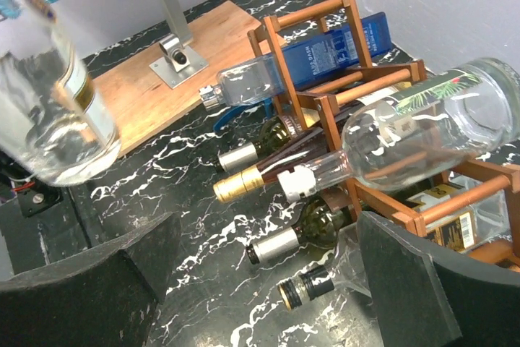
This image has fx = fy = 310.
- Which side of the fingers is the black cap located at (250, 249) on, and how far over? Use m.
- Estimate: 0.027 m to the left.
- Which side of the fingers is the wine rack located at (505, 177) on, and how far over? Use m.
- Estimate: 0.217 m to the right.
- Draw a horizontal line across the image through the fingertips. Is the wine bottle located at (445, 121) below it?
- No.
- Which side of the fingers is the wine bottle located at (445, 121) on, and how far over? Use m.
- Estimate: 0.160 m to the right.
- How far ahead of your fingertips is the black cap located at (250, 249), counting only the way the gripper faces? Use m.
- 0.113 m in the pointing direction.
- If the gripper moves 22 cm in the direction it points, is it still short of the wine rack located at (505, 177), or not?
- No.
